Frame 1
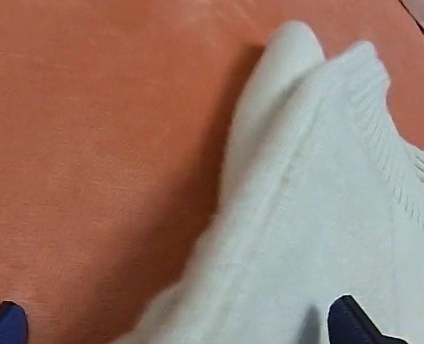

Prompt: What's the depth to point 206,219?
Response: 162 mm.

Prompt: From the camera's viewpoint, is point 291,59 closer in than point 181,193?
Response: no

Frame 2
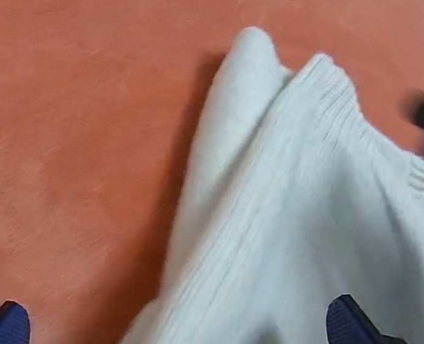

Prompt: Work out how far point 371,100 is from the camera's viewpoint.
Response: It's roughly 321 mm from the lens.

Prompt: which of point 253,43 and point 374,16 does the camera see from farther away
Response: Point 374,16 is more distant.

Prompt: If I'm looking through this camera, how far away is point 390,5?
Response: Roughly 513 mm.

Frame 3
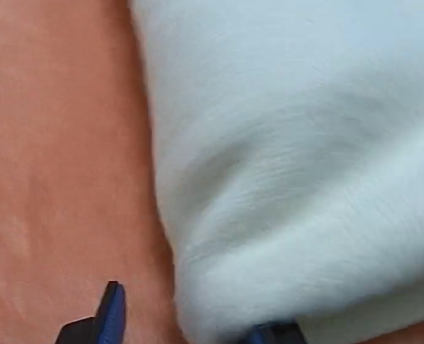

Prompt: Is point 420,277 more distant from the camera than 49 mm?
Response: yes

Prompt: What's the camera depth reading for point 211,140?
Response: The camera is 117 mm from point 211,140.

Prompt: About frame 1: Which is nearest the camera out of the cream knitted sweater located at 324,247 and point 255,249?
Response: Looks like point 255,249.

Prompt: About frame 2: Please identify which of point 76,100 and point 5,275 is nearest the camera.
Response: The closer one is point 5,275.

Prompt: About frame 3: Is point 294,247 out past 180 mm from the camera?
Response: no

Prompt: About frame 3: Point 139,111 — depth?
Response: It's about 195 mm away.

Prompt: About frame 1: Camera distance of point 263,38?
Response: I'd say 254 mm.

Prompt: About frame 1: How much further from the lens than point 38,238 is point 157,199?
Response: That's about 36 mm.

